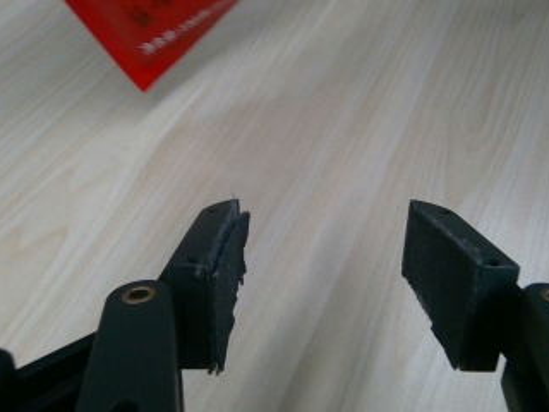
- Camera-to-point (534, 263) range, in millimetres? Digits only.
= 167
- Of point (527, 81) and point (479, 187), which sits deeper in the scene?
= point (527, 81)
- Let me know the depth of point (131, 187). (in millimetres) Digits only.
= 198
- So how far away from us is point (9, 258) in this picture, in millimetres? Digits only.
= 183
